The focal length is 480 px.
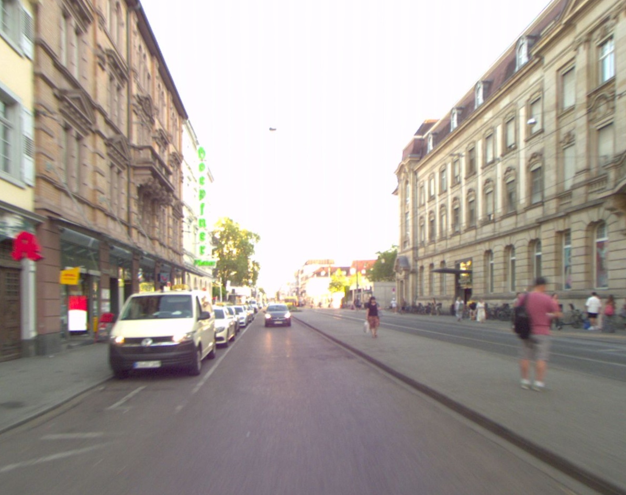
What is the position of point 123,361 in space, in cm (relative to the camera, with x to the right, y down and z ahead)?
(-391, 236, 941)

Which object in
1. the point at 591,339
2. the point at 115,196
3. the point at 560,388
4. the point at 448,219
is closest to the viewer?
the point at 560,388

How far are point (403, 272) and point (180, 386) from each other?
170 ft

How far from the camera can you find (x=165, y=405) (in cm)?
781

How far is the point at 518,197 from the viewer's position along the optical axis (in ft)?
115

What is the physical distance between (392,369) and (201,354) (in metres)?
4.34

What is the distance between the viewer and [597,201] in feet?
81.7

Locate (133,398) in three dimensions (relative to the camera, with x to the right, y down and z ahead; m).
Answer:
(-3.30, 2.77, 8.31)

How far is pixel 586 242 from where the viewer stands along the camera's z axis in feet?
85.0

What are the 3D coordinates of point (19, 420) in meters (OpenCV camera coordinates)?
(-4.47, 2.62, 6.79)

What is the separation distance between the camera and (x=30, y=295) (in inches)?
509

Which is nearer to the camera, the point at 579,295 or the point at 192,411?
the point at 192,411

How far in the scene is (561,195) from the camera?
29.2m

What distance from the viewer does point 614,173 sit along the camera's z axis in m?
23.1

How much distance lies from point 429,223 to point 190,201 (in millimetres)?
26768

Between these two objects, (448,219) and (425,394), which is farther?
(448,219)

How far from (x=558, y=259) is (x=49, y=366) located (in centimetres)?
2746

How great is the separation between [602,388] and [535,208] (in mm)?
27016

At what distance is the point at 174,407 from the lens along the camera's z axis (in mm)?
7519

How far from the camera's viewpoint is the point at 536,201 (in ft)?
109

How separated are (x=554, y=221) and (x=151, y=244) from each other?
2344 cm

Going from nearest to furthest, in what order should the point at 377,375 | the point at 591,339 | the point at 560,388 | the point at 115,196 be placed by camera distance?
1. the point at 560,388
2. the point at 377,375
3. the point at 591,339
4. the point at 115,196
